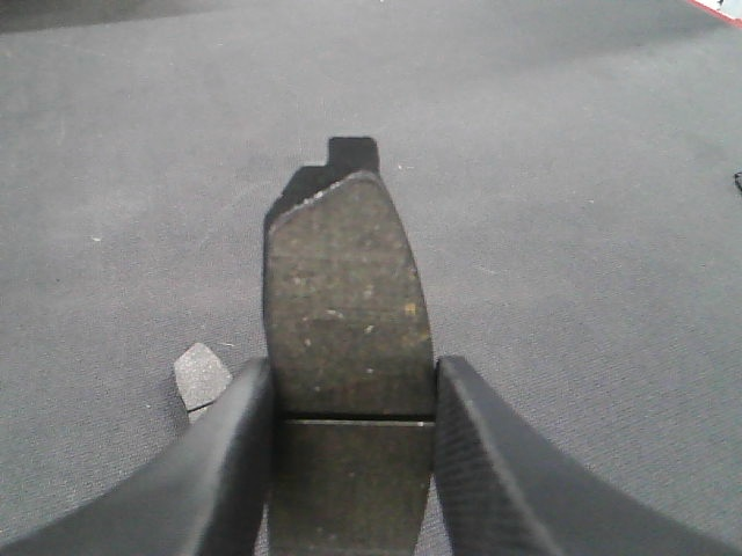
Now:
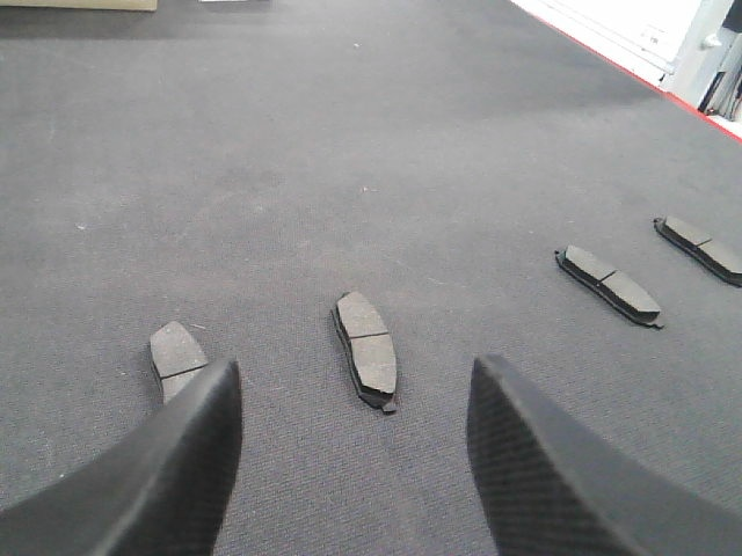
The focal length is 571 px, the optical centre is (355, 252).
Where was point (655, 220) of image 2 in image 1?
[736, 175]
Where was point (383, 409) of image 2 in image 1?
hidden
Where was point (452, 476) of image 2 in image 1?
hidden
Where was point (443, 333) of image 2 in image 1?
[499, 332]
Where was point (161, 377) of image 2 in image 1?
[188, 409]
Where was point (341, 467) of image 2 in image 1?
hidden
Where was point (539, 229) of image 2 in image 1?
[602, 198]
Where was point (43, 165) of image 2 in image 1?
[54, 170]
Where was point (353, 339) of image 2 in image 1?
hidden
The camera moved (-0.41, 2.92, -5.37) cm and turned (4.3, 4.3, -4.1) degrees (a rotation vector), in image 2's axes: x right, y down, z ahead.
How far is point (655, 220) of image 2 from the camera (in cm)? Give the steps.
In image 1: (736, 175)
Lens distortion: small
Without the rotation = (736, 175) rotated by (-4.3, -4.3, 4.1) degrees = (678, 245)
Disparity in y = 245 - 220 = 25 px
Pixels from centre = 245 - 252 = -7 px
Depth = (focal length × move down - pixels from centre × move ahead) / disparity = (571 × 2.92 - (-7) × (-5.37)) / 25 = (1667.32 - 37.59) / 25 = 1629.73 / 25 = 65.2 cm
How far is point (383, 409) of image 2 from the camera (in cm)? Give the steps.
In image 1: hidden, so can't triangulate
Depth ≈ 40.2 cm
